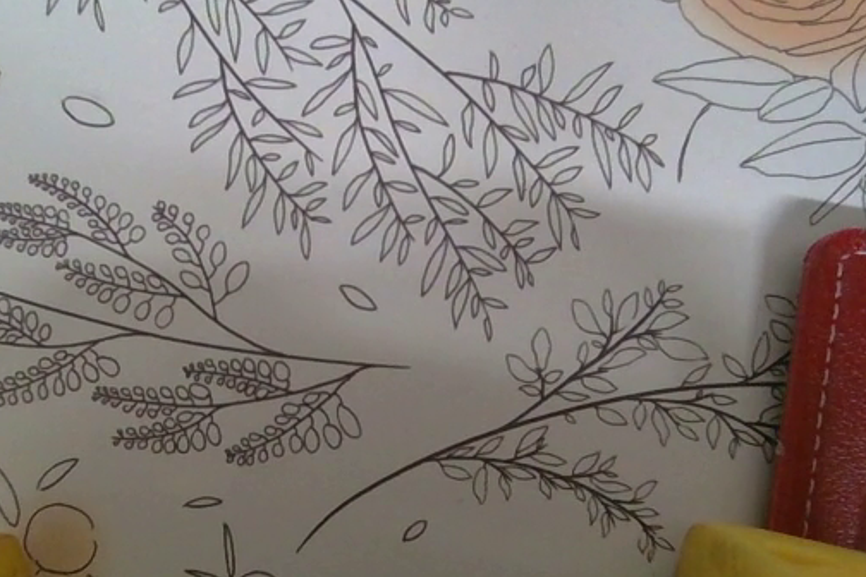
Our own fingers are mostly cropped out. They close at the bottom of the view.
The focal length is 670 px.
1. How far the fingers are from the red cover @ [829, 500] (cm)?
6.3
